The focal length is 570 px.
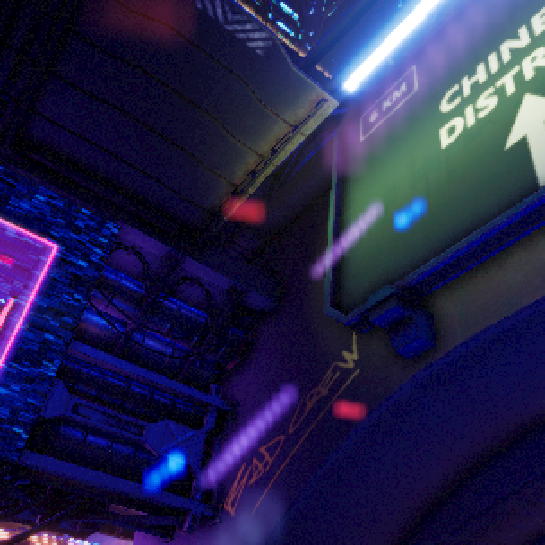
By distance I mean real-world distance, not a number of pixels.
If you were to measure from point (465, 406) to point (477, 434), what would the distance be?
0.81 metres

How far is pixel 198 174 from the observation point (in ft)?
35.1

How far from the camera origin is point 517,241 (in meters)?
6.90

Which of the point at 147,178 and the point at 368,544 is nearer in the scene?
the point at 368,544

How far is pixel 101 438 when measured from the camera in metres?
10.5

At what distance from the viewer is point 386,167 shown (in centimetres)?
1000

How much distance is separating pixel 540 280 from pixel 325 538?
556cm

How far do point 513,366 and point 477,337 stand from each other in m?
0.89

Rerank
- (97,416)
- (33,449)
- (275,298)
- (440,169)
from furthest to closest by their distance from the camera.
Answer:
(275,298) > (97,416) > (33,449) > (440,169)

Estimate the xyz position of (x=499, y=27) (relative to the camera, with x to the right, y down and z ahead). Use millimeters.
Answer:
(3532, -3739, 9058)

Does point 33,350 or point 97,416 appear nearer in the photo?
point 33,350

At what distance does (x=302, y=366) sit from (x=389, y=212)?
3284mm

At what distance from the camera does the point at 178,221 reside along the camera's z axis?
11.5 meters

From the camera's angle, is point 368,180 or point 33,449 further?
point 368,180

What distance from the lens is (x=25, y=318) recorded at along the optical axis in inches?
375

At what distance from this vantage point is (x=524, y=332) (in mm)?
7128

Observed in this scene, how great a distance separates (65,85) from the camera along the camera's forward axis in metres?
9.65

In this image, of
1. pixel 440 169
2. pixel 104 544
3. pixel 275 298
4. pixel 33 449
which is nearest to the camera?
pixel 440 169

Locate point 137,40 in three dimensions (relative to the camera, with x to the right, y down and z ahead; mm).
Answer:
(-1958, -3369, 8939)

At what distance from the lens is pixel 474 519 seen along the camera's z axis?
8849 mm

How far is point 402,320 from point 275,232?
6.97 m

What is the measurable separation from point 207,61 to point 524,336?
6072 millimetres

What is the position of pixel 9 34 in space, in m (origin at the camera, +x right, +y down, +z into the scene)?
(-3.86, -3.47, 9.13)
